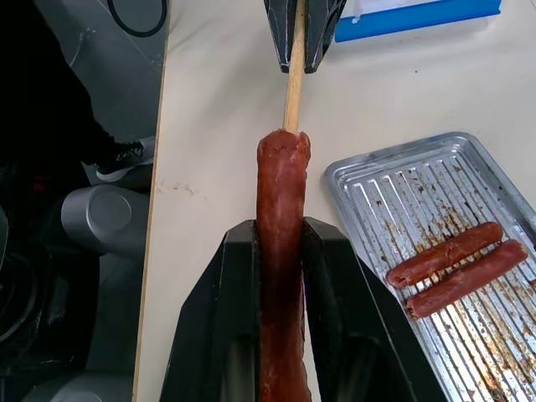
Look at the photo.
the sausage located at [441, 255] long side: 89 millimetres.
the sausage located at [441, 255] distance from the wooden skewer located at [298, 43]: 186 millimetres.
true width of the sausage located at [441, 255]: 16 millimetres.
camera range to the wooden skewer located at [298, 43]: 118 millimetres.
